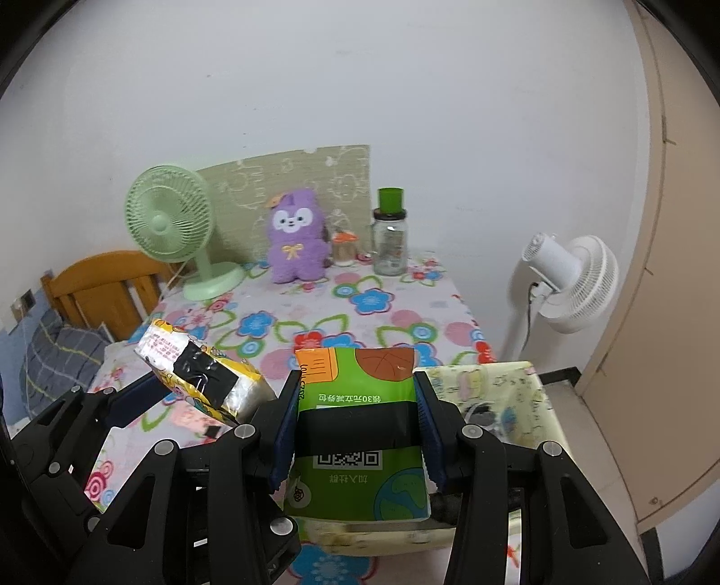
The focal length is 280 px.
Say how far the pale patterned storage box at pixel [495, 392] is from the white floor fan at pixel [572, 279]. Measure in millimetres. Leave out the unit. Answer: 527
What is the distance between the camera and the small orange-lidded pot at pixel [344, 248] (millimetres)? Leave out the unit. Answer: 631
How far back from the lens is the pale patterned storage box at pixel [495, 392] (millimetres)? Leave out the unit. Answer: 251
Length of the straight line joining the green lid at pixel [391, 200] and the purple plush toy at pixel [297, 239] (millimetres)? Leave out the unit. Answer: 213
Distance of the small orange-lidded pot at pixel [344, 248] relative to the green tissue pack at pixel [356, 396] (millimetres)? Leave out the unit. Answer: 560
